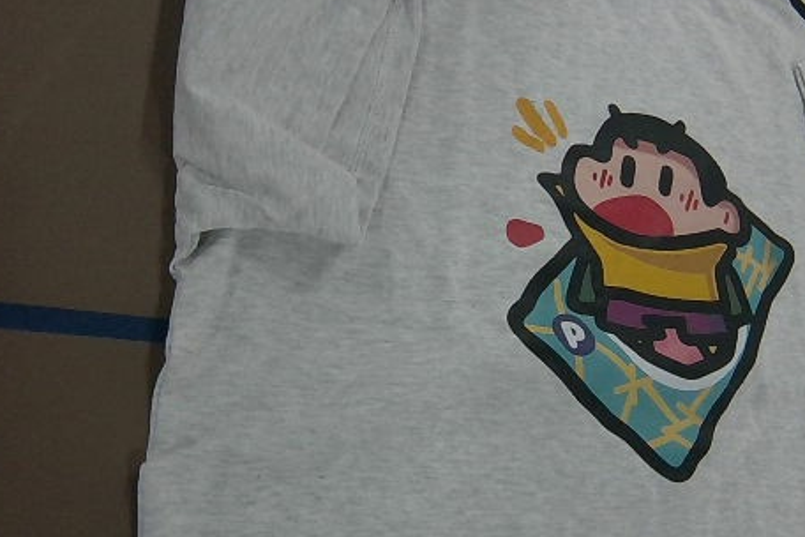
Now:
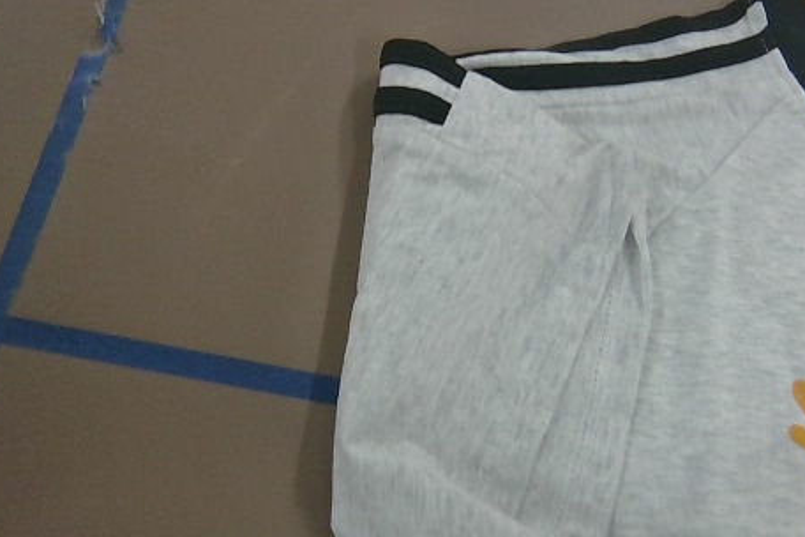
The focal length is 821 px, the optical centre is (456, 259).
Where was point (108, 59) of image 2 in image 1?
out of view
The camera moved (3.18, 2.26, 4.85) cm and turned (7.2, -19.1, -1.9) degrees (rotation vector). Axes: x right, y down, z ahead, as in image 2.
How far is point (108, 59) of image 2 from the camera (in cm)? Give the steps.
Same point in image 1: out of view, so can't triangulate
Depth ≈ 33.7 cm
